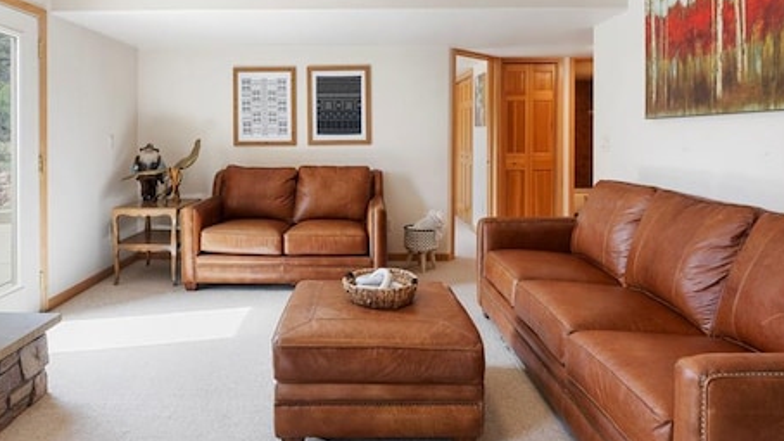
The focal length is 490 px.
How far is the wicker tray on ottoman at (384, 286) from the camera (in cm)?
208.2
